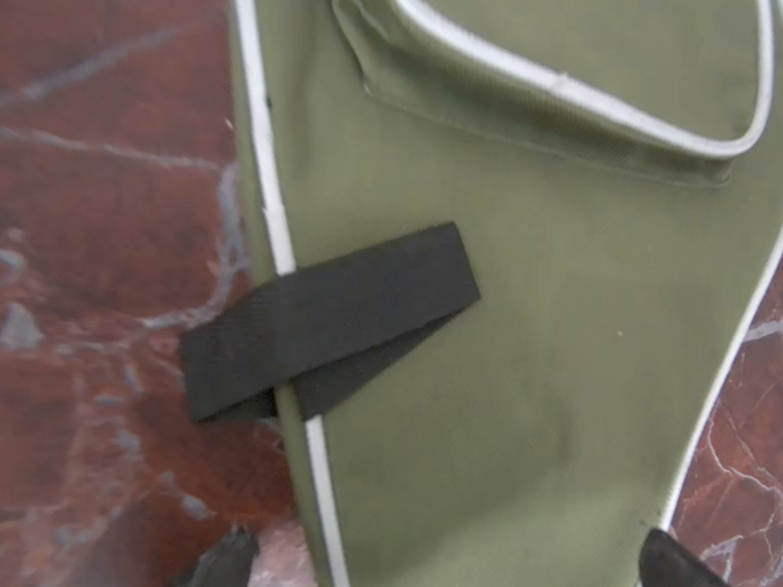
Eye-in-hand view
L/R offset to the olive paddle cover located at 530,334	3 centimeters right
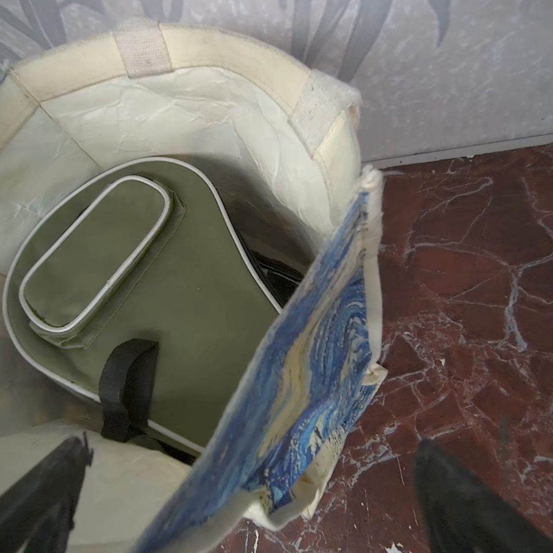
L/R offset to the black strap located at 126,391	8 centimeters left
